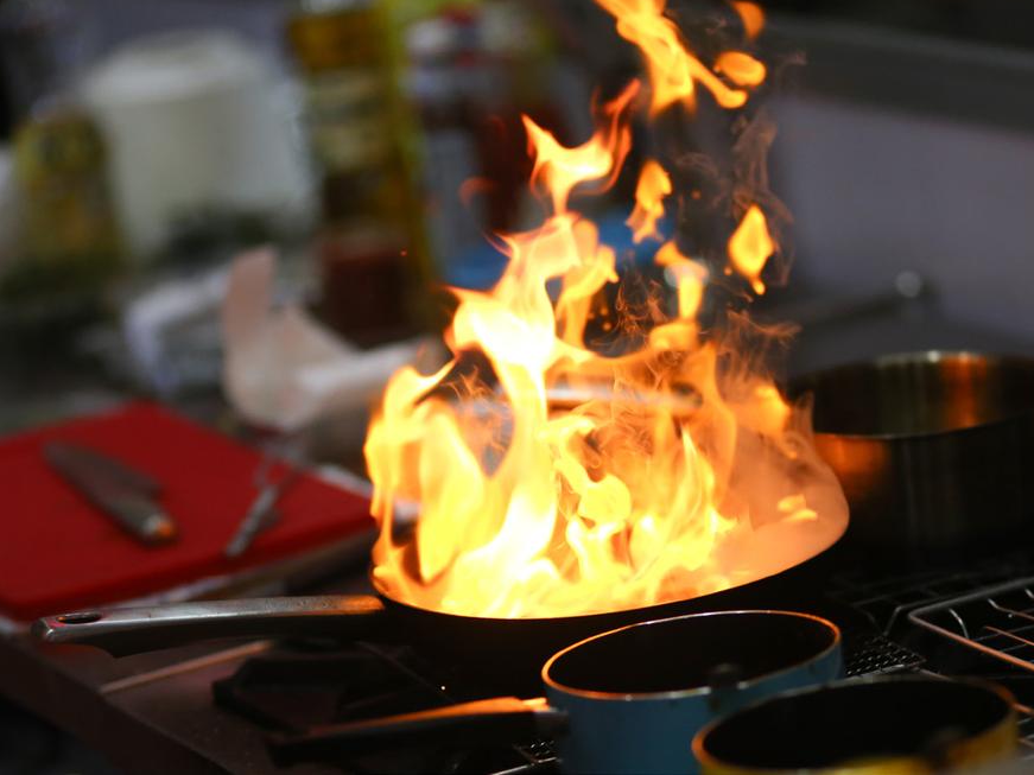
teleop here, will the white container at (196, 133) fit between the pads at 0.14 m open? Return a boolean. false
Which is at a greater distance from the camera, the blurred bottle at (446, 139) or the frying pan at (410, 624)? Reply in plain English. Of the blurred bottle at (446, 139) and the frying pan at (410, 624), the more remote from the camera is the blurred bottle.
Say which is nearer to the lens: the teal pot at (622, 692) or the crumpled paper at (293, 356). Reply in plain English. When the teal pot at (622, 692) and the crumpled paper at (293, 356) are compared by distance to the camera, the closer is the teal pot.
